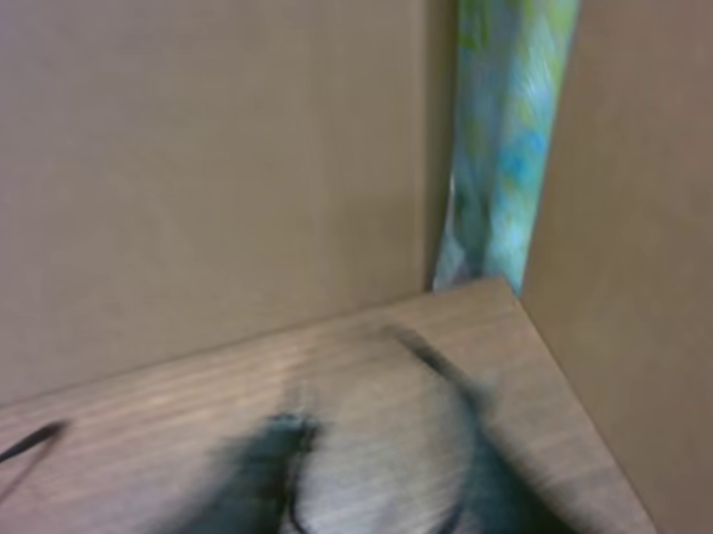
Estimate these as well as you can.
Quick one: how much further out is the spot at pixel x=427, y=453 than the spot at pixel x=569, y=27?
2.9 inches.

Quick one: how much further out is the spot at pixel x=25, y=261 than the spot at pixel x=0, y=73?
2.7 inches.

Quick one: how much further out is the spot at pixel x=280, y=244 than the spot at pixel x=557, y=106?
2.3 inches.

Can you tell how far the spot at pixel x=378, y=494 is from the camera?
11.5 inches.

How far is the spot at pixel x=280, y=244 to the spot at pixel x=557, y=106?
7.4 inches.

